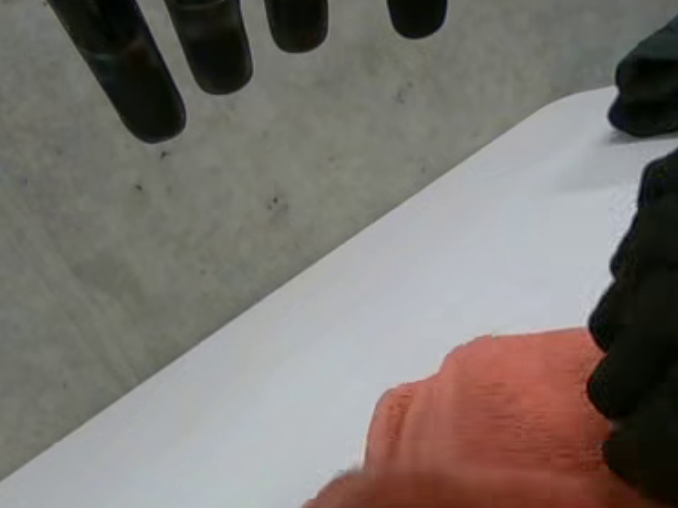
The spot at column 441, row 272 nearer to the lens than the spot at column 92, row 219? Yes
Could you tell me how far apart the spot at column 245, row 363 and the spot at column 55, row 277 really are? Around 189 millimetres
Give me the range from the camera to the spot at column 545, row 179. Around 654 millimetres
